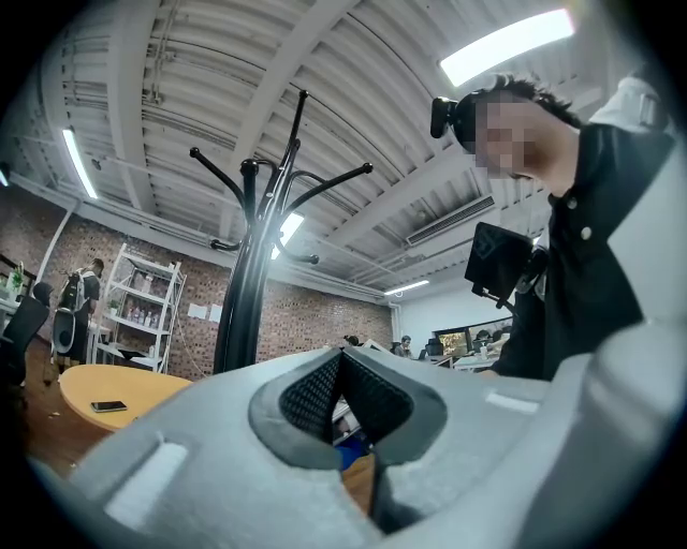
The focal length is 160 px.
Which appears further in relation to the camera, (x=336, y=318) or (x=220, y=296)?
(x=336, y=318)

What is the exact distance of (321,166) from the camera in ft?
5.69

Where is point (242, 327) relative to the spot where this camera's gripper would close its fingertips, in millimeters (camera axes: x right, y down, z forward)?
(-156, 30, 92)

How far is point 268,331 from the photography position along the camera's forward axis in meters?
2.88

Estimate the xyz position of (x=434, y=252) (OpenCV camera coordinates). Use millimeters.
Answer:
(1667, -322, 2804)

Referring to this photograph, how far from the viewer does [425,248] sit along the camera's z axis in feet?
8.76

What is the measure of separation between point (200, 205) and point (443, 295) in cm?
596.3

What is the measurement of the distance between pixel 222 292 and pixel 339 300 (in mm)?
2759

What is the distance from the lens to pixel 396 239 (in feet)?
9.98

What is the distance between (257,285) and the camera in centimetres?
23.2

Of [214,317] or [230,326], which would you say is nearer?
[230,326]

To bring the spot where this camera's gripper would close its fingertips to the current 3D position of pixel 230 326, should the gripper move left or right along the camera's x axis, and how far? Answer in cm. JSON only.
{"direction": "left", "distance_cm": 17.2}

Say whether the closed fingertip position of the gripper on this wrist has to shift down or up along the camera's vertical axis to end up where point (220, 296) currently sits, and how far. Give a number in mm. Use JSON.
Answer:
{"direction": "down", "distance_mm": 439}

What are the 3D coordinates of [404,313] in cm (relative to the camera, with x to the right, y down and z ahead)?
(193.8, 145.4, 505.2)

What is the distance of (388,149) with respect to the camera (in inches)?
59.49

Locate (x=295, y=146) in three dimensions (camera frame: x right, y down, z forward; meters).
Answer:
(-0.151, -0.376, 0.411)

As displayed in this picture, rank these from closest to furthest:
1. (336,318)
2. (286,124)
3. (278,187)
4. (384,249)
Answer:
(278,187)
(286,124)
(384,249)
(336,318)

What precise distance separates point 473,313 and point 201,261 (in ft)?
20.67

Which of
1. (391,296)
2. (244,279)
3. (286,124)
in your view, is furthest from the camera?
(391,296)

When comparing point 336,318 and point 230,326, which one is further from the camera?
point 336,318

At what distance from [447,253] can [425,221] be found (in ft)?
2.87

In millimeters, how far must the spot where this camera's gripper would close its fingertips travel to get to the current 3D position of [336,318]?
4107

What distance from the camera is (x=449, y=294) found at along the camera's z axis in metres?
4.10

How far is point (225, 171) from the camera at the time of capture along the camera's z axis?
5.337ft

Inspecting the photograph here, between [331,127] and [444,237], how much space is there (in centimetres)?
225.4

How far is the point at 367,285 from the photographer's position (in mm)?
4684

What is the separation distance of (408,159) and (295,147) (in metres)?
1.74
